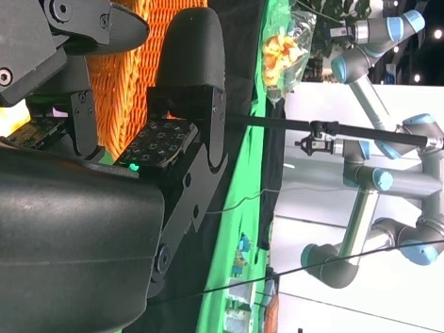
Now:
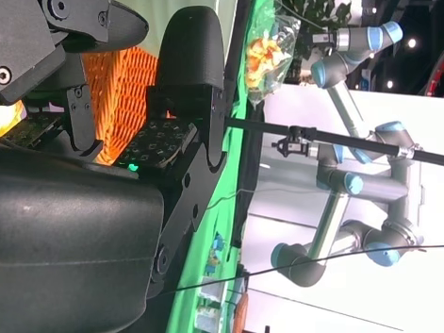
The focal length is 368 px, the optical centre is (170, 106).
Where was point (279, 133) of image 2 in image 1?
[300, 129]
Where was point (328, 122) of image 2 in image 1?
[353, 118]
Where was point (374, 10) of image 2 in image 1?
[396, 3]
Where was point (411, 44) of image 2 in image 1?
[437, 35]
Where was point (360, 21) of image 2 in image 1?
[381, 15]
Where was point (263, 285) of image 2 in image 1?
[295, 288]
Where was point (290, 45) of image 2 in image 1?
[307, 40]
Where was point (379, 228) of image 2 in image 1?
[413, 226]
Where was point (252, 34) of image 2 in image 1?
[267, 32]
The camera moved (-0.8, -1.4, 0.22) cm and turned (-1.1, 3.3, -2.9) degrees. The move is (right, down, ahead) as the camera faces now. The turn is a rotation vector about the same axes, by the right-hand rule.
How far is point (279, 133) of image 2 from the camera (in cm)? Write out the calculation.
In image 1: (300, 129)
Lens distortion: small
Corrected for the turn = (300, 129) rotated by (1.1, -3.3, 2.9) degrees = (275, 127)
Disparity in y = 127 − 133 = -6 px, too small to triangulate
Estimated depth ≈ 91.2 cm
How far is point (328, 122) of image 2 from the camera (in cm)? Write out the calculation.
In image 1: (353, 118)
Lens distortion: small
Corrected for the turn = (353, 118) rotated by (1.1, -3.3, 2.9) degrees = (327, 119)
Disparity in y = 119 − 122 = -3 px, too small to triangulate
Estimated depth ≈ 198.1 cm
